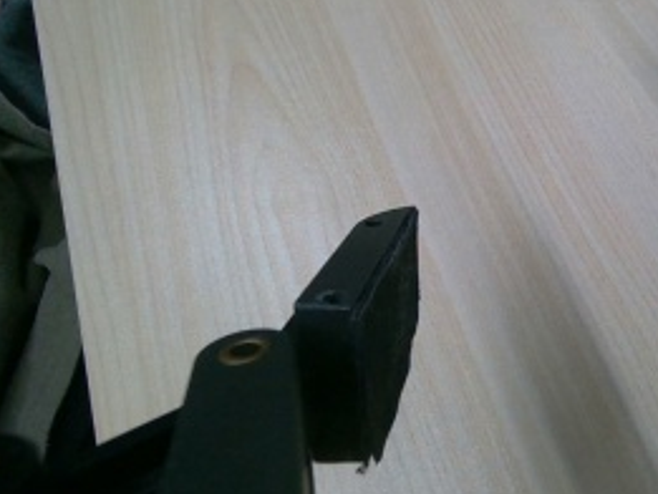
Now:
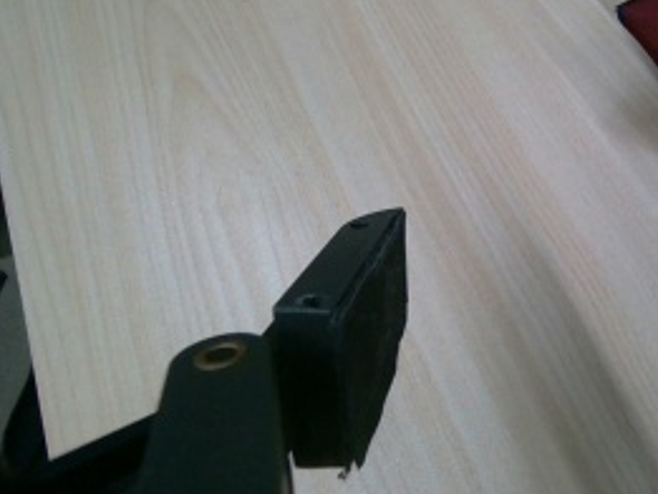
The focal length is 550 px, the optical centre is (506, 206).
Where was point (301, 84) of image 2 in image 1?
[362, 79]
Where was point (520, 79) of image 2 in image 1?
[593, 87]
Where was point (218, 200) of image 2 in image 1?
[273, 196]
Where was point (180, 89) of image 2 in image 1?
[238, 78]
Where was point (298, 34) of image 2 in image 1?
[361, 26]
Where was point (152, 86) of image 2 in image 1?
[209, 73]
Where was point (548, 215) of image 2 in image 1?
[618, 235]
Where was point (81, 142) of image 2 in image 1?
[137, 127]
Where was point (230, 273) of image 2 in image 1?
[284, 274]
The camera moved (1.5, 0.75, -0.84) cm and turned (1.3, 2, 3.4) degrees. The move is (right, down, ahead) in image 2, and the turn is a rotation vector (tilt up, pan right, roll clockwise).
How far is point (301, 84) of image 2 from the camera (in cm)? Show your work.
Match in image 1: (362, 79)
Lens distortion: small
Without the rotation = (362, 79) rotated by (-1.3, -2, -3.4) degrees = (335, 100)
Disparity in x = 335 - 301 = 34 px
Pixels from centre = 335 - 506 = -171 px
Depth = (focal length · move right - pixels from centre · move ahead) / disparity = (550 · 1.5 - (-171) · (-0.84)) / 34 = (825 - 143.64) / 34 = 681.36 / 34 = 20.0 cm
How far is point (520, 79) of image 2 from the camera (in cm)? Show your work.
Match in image 1: (593, 87)
Lens distortion: small
Without the rotation = (593, 87) rotated by (-1.3, -2, -3.4) degrees = (566, 96)
Disparity in x = 566 - 520 = 46 px
Pixels from centre = 566 - 506 = 60 px
Depth = (focal length · move right - pixels from centre · move ahead) / disparity = (550 · 1.5 - 60 · (-0.84)) / 46 = (825 - (-50.4)) / 46 = 875.4 / 46 = 19.0 cm
